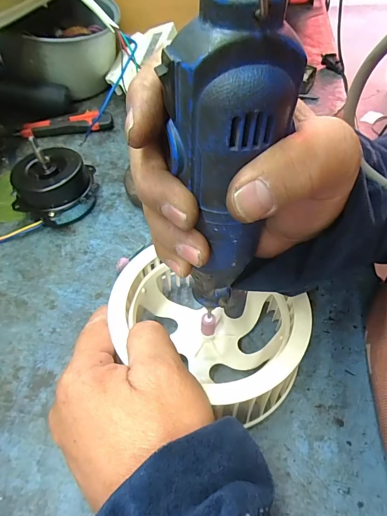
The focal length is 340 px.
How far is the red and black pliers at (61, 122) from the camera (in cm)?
53.4
